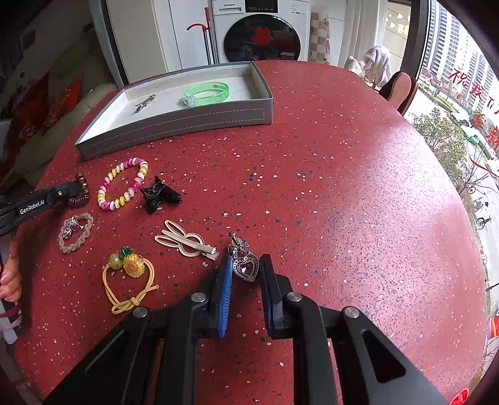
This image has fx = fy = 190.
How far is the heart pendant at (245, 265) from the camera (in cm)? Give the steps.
Actual size ≈ 3.5 cm
Edges: (237, 236), (251, 282)
Apparent size = √((251 - 237)² + (282 - 236)²) = 48 px
Distance = focal length · actual size / apparent size = 190 · 3.5 / 48 = 13.9 cm
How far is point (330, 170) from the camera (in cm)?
17.6
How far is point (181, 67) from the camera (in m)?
1.01
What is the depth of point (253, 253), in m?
0.14
